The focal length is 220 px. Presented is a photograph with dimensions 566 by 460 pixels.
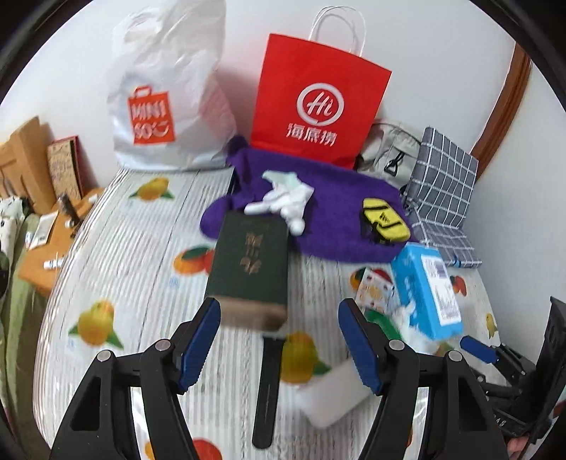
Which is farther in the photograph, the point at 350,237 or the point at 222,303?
the point at 350,237

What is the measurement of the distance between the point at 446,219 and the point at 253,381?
1.881ft

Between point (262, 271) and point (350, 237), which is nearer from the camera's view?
point (262, 271)

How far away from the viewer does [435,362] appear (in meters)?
0.060

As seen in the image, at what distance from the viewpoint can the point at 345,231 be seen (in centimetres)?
35.5

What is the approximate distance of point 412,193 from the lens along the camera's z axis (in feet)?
1.281

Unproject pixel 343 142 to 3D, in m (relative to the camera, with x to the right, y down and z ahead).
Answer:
(0.128, -0.206, 0.384)

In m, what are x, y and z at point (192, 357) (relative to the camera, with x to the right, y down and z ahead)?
(-0.032, 0.041, 0.068)

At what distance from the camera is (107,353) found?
5.7cm

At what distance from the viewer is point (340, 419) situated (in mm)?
182

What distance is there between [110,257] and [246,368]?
0.768 feet

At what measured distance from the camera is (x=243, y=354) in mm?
214

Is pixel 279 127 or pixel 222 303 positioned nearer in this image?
pixel 222 303

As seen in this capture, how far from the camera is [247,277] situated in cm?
20.3

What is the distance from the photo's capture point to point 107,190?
0.305 metres

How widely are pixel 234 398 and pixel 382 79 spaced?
1.715 ft

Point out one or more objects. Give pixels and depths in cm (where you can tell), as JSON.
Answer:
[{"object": "white Miniso bag", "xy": [169, 103], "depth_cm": 23.2}, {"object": "red paper bag", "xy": [320, 103], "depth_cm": 32.1}, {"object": "dark green book", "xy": [249, 265], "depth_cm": 21.1}, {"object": "fruit-print cloth", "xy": [116, 248], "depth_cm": 24.8}, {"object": "purple towel", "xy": [329, 234]}, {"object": "blue box", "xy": [426, 287], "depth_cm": 25.2}]

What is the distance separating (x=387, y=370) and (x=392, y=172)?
18.60 inches
